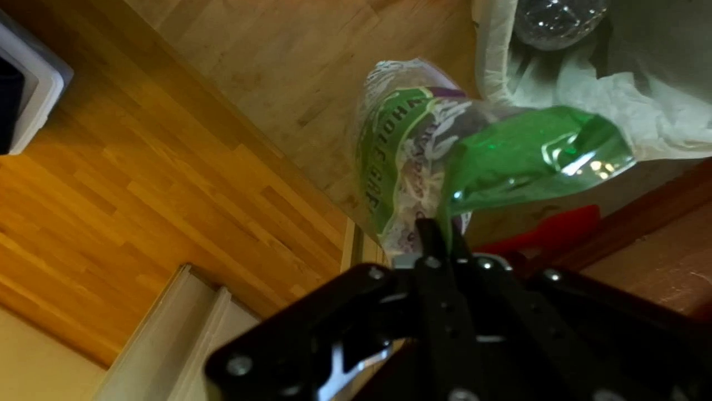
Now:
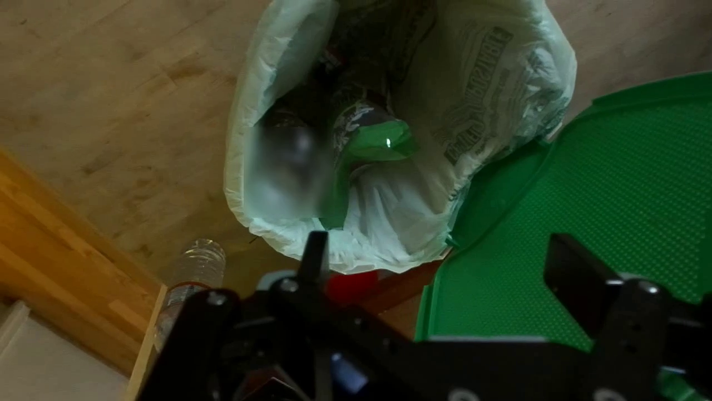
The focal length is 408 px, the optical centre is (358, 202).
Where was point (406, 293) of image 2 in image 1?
[673, 213]
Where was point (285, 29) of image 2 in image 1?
out of view
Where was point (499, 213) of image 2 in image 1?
out of view
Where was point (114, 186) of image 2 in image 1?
[324, 136]
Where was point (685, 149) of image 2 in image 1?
out of view
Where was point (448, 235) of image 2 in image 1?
out of view
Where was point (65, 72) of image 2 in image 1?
[281, 24]
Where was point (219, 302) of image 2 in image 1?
on the gripper
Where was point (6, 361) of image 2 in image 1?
[219, 337]
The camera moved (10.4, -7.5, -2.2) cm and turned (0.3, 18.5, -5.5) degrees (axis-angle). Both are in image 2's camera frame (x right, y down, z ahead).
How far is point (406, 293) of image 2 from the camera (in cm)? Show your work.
Match in image 1: (673, 213)
Lens distortion: small
With the camera's turn undone = (673, 213) rotated by (-0.3, -18.5, 5.5) degrees = (498, 233)
Shift in x = 498 − 406 = 92 px
Pixels from centre = 498 − 358 = 140 px
Depth = (focal length × move right − pixels from centre × move ahead) / shift = (408 × 10.4 − 140 × (-2.2)) / 92 = (4243.2 − (-308)) / 92 = 4551.2 / 92 = 49.5 cm
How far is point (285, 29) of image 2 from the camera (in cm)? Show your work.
Match in image 1: out of view, so can't triangulate
Depth ≈ 26.6 cm
